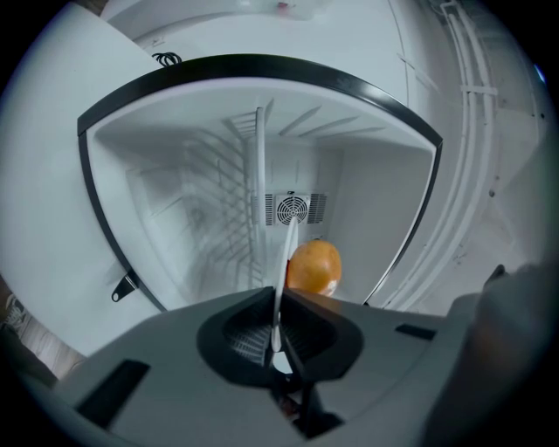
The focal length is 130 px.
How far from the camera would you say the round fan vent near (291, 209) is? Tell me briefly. I'd estimate 338 mm.
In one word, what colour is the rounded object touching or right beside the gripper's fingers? Orange
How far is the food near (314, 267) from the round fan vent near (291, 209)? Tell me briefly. Looks like 214 mm.
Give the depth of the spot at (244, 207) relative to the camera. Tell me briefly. About 322 mm.
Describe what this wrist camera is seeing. The camera looks into an open white compartment with a dark rim, somewhat like a fridge, with a fan at the back. A rounded orange item is near the gripper's dark fingers. White surfaces surround the compartment, and pipes or cables run along the right side.
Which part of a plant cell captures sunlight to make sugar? The chloroplast
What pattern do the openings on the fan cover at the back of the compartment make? Concentric rings of slots
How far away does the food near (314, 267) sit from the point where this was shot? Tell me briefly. 141 mm.
